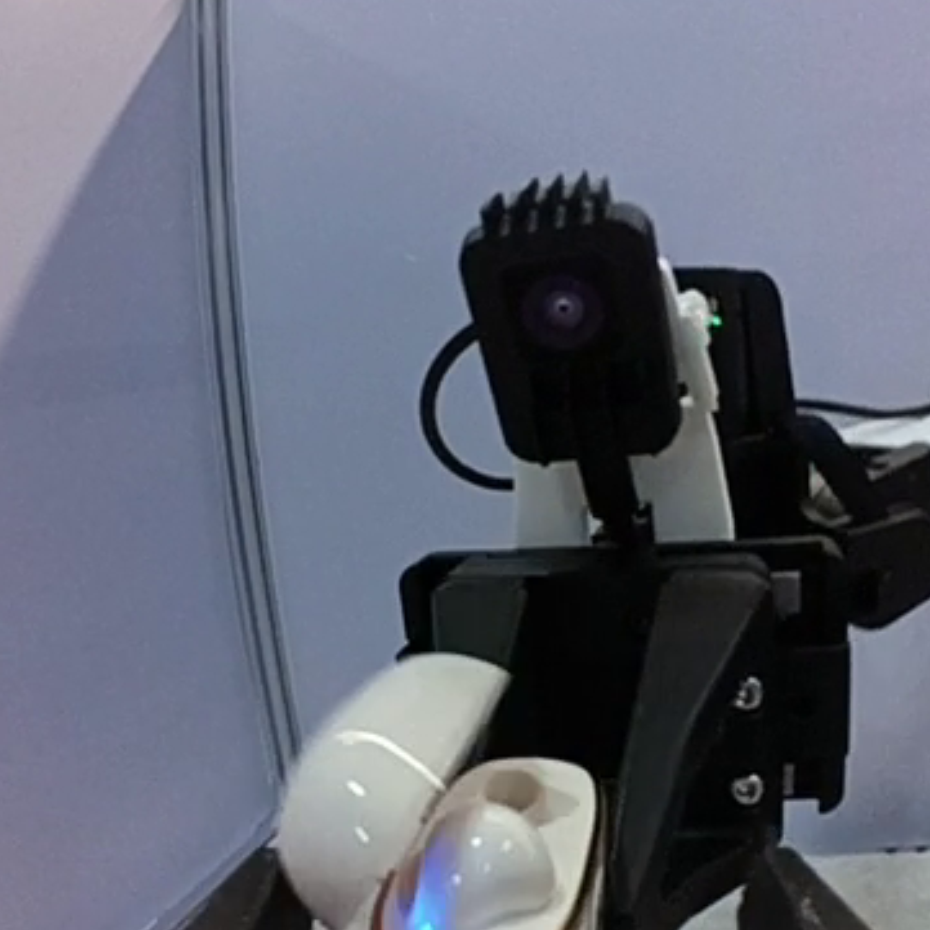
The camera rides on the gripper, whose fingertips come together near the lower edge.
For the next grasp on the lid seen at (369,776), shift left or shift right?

left

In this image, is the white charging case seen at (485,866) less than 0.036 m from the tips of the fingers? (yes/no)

yes

